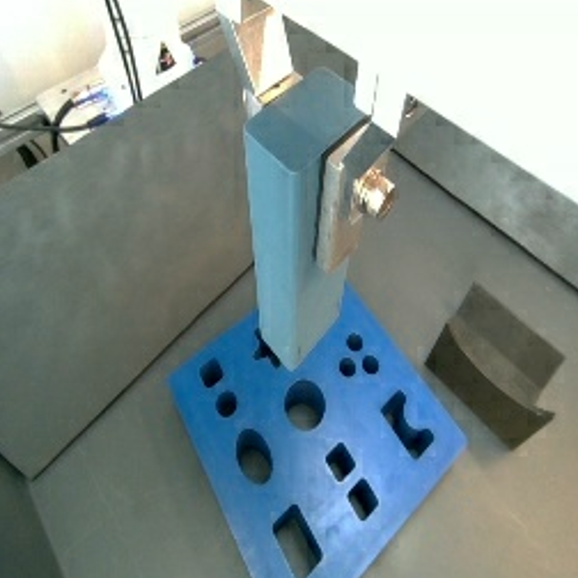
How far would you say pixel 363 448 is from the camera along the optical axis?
1.176 feet

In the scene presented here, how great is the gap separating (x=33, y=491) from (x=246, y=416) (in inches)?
9.46

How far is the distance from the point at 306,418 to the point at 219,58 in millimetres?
354

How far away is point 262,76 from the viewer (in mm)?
127

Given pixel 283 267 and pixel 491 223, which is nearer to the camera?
pixel 283 267

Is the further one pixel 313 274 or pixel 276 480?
pixel 276 480

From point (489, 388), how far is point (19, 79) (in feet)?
2.912

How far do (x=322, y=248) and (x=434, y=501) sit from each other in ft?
1.097

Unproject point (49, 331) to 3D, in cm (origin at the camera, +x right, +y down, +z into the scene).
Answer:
(-25.3, 3.4, 37.1)

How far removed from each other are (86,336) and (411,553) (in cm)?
38.7

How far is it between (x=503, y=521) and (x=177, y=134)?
48.9 centimetres

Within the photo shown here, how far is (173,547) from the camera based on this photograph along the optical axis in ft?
1.171

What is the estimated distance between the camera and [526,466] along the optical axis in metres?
0.403

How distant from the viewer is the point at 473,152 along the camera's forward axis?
1.882ft

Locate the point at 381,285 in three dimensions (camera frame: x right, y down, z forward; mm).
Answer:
(132, -4, 513)

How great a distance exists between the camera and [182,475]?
388mm

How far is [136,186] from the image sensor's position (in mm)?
411

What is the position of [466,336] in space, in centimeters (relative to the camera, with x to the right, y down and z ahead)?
(23.3, 4.6, 47.2)

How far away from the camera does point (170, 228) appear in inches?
17.33

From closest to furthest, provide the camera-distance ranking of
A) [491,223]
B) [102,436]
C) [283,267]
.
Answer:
[283,267] → [102,436] → [491,223]

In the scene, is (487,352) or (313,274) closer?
(313,274)

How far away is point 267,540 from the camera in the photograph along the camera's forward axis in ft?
1.044

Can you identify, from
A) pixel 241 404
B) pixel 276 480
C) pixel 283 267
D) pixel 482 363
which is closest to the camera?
pixel 283 267
